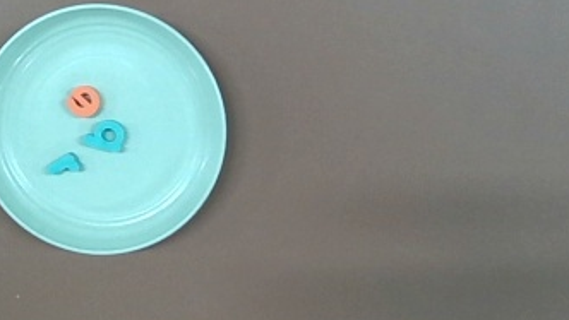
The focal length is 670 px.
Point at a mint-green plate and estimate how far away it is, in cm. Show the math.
Pixel: (134, 197)
Edges: (99, 5), (99, 254)
Span in pixels = 254 - 5 = 249 px
Actual span: about 19.9 cm
Depth = focal length * actual span / span in pixels = 670 * 19.9 / 249 = 53.5 cm
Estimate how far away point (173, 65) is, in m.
0.53
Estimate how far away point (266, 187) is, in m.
0.55
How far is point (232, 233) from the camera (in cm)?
55.8
